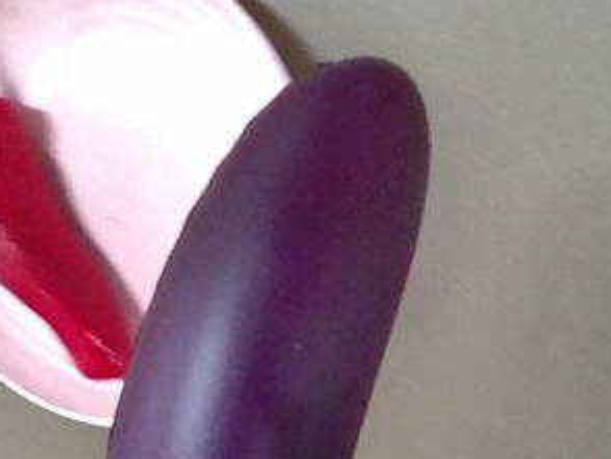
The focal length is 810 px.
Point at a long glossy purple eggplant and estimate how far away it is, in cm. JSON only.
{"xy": [264, 331], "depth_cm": 10.7}
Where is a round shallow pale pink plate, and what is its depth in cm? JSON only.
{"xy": [140, 61], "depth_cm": 32.6}
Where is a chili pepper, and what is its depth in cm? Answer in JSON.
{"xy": [11, 206], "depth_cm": 33.2}
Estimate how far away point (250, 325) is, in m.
0.107
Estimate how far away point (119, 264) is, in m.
0.348
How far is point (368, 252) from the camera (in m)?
0.113
